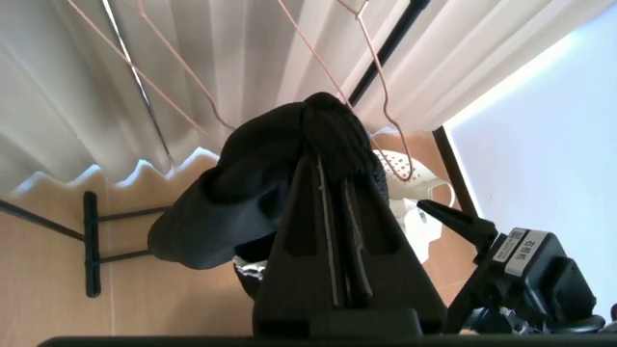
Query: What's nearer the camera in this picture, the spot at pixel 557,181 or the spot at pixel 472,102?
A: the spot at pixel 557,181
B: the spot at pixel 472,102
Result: A
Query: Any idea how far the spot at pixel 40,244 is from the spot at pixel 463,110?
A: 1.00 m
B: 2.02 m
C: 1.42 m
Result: B
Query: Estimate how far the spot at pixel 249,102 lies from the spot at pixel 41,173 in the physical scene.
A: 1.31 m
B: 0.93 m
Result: B
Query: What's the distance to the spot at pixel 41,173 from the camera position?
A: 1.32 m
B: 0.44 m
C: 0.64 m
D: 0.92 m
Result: A
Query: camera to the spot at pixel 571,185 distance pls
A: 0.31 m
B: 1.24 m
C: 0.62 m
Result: B
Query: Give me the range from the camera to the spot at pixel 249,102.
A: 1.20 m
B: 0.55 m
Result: A
